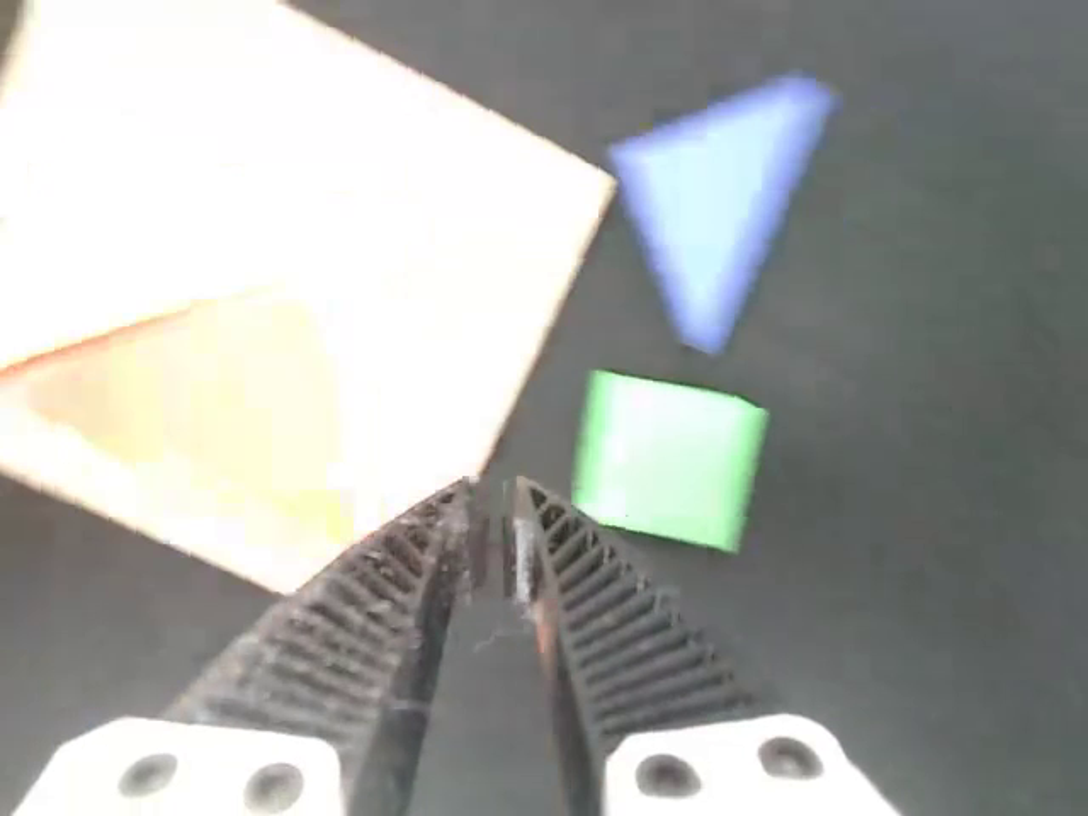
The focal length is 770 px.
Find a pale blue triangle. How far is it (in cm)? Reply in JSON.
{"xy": [723, 194], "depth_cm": 17.9}
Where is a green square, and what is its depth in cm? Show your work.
Position in the image: (668, 461)
Edges: (576, 439), (754, 478)
Size in the image = sqrt((754 - 576)**2 + (478 - 439)**2) = 182 px
Physical size ~ 4.6 cm
Distance from the camera = focal length * physical size / size in the image = 770 * 4.6 / 182 = 19.5 cm
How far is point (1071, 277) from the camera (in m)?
0.196
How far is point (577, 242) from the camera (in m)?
0.182
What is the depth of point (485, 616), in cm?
19.3
